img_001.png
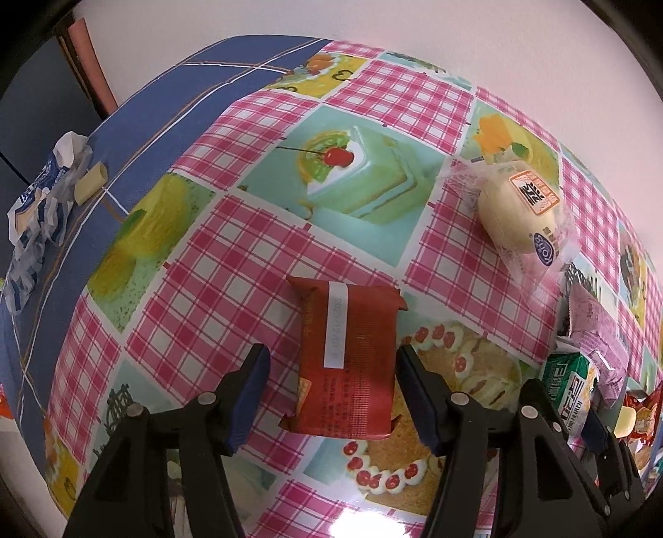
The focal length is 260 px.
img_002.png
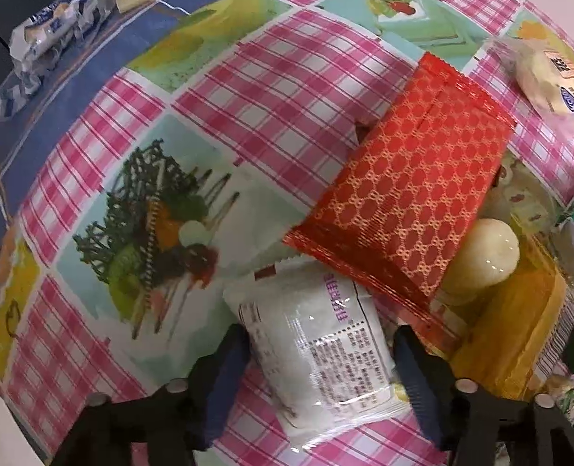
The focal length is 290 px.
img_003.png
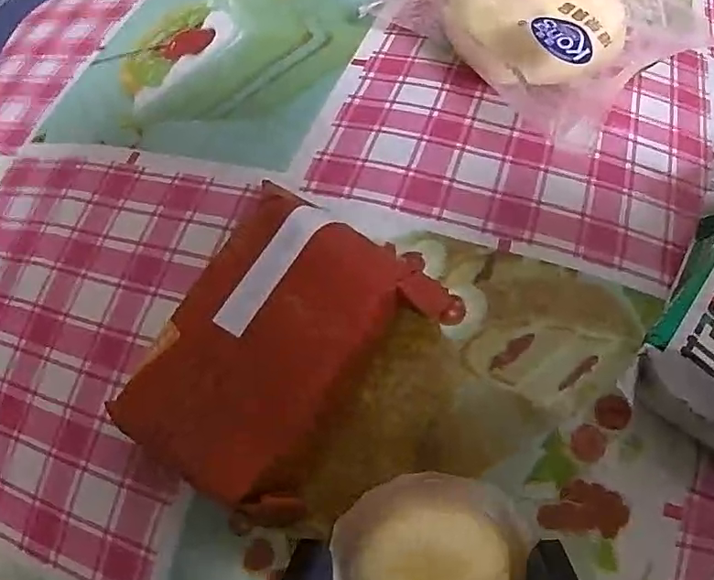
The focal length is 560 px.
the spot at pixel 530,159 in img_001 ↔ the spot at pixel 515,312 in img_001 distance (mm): 168
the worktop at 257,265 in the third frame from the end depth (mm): 137
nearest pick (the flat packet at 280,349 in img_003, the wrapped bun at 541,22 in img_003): flat packet
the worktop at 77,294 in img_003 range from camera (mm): 158
